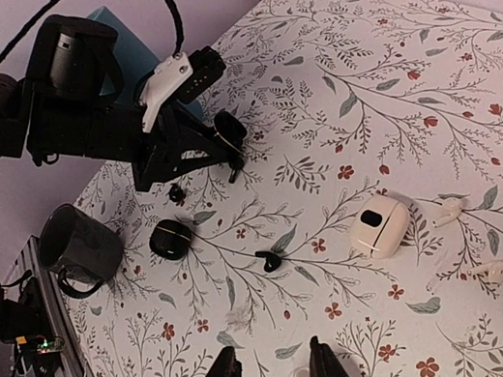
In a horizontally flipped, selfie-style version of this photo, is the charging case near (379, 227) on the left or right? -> left
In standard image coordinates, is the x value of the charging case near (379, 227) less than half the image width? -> no
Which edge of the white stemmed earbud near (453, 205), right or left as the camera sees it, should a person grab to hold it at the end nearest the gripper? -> left
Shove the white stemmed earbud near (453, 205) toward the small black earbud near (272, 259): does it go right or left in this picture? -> left
